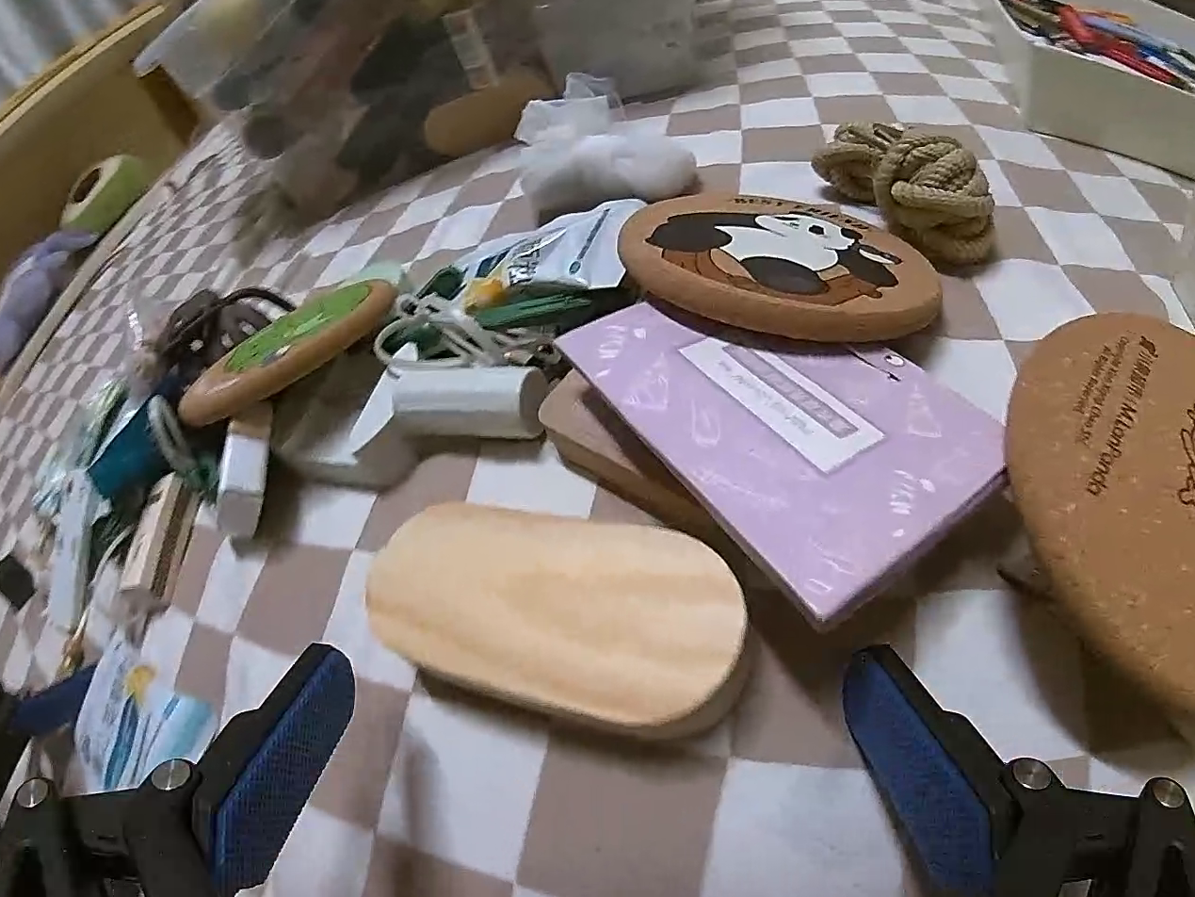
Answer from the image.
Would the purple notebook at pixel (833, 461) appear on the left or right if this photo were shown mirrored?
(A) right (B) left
(B)
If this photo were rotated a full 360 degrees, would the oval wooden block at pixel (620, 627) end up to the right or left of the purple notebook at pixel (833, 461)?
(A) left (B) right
(A)
